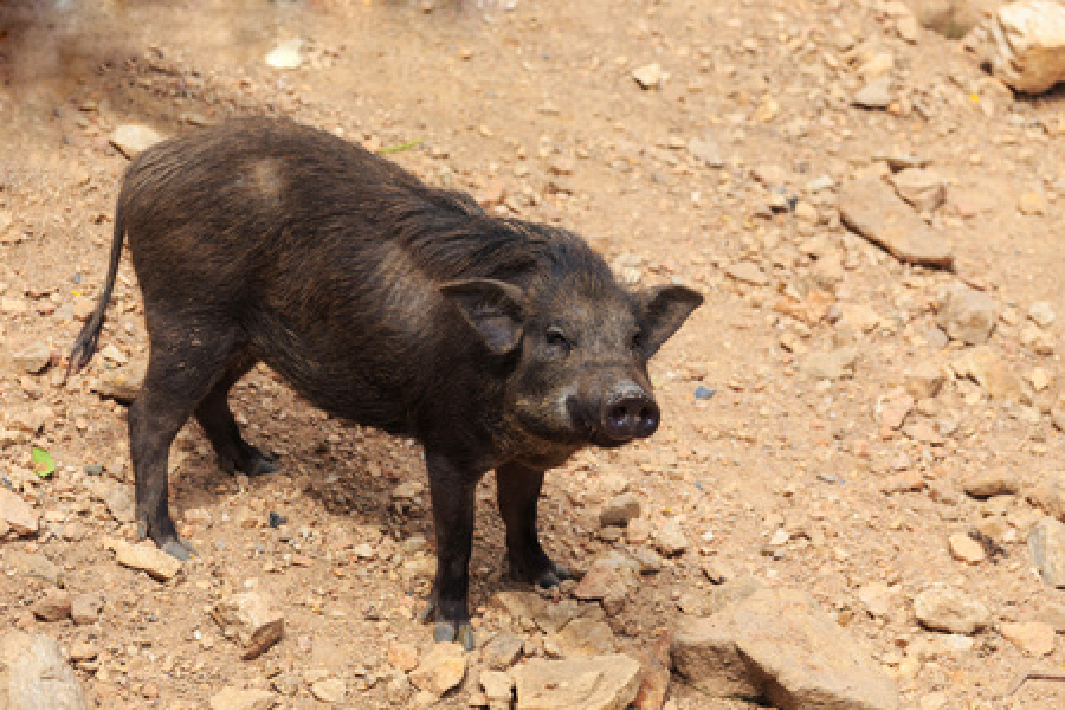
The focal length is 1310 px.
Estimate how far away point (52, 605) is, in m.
4.895
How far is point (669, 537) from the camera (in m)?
6.152
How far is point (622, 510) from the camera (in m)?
6.258
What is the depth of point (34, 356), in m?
5.986
